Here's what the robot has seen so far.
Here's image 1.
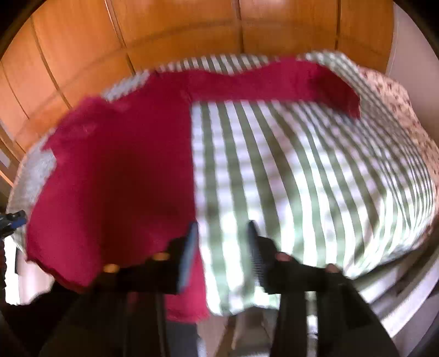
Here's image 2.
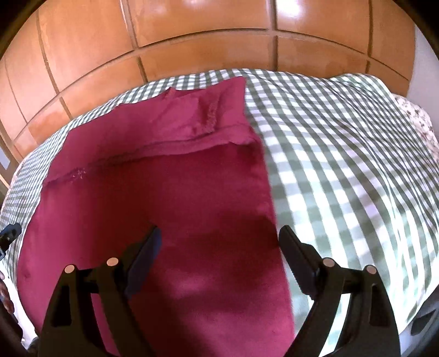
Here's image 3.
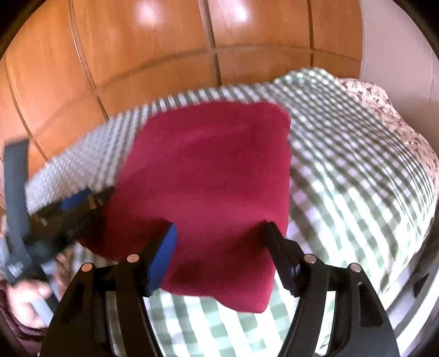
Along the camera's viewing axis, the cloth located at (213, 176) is 13 centimeters out.
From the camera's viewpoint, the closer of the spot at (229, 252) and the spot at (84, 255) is the spot at (229, 252).
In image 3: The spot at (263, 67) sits 41 centimeters from the camera.
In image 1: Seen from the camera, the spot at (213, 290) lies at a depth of 16 centimeters.
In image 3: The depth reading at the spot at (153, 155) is 16 centimeters.
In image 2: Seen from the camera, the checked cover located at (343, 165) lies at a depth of 16 centimeters.
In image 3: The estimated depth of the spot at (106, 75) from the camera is 31 centimeters.
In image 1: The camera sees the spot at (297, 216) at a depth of 19 centimeters.
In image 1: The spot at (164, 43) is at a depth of 38 centimeters.
